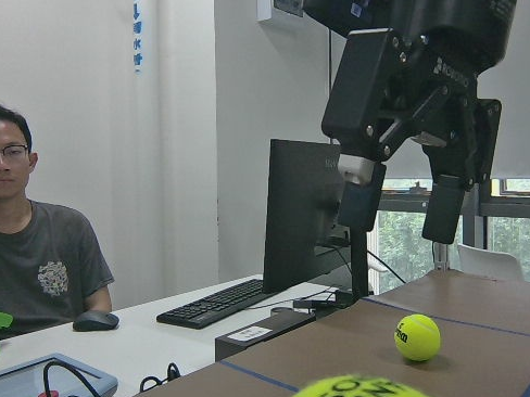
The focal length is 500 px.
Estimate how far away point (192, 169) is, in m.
2.493
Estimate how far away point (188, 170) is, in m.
2.508
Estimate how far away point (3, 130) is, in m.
1.308
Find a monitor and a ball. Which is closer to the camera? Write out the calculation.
Monitor: at (305, 244), depth ≈ 113.9 cm
Ball: at (417, 333), depth ≈ 74.4 cm
Comparison: 74.4 < 113.9
Closer: ball
